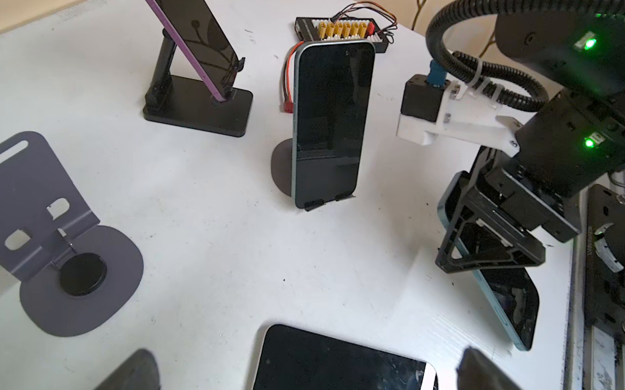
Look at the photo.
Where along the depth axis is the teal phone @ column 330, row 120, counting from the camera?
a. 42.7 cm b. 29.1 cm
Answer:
b
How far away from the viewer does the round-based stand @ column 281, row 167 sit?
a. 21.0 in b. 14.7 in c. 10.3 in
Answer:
b
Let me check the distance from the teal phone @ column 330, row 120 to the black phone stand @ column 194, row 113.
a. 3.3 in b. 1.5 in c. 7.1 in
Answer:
c
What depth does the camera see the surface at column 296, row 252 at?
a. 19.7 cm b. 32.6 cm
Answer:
b
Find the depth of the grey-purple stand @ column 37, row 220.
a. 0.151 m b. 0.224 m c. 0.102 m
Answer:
b
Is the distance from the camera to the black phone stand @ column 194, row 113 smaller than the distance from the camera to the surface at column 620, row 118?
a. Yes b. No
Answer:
b
